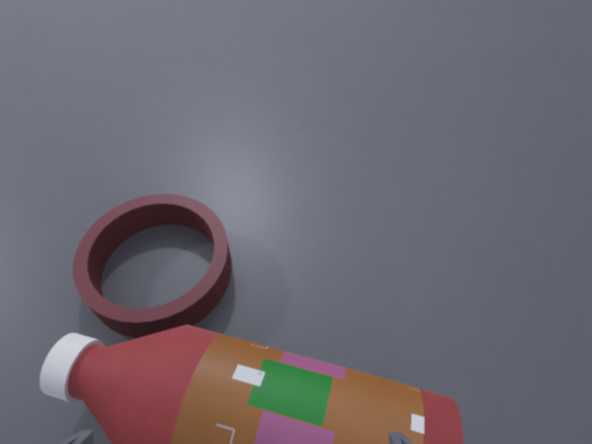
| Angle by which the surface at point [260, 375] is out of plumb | 70° |
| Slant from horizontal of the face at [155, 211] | 90° |
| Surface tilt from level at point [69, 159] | 0° |
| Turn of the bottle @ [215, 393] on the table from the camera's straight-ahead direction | 76° |
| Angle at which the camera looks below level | 53° |
